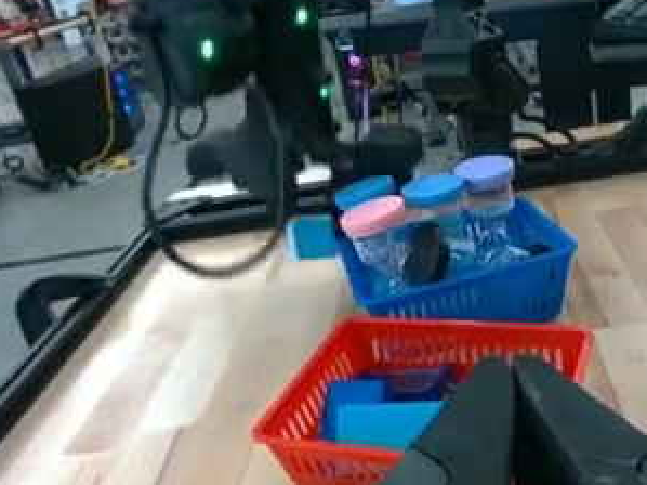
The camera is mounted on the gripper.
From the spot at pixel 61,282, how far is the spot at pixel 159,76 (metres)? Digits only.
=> 0.255
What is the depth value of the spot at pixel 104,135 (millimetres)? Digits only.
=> 4463
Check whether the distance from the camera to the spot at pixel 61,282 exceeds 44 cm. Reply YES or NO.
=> YES
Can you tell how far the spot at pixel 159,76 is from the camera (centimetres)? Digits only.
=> 48.4
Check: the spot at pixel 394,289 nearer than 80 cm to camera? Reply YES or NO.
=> YES
